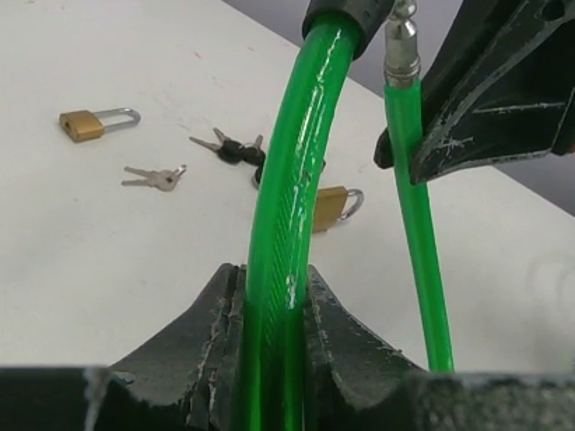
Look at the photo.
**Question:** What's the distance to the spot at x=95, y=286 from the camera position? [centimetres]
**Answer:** 36.6 cm

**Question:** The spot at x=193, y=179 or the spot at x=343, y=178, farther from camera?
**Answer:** The spot at x=343, y=178

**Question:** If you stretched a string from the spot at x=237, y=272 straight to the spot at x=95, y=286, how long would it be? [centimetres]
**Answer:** 26.3 cm

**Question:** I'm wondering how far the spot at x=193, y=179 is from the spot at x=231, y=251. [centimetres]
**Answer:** 8.4 cm

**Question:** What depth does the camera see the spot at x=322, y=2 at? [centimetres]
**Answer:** 13.2 cm

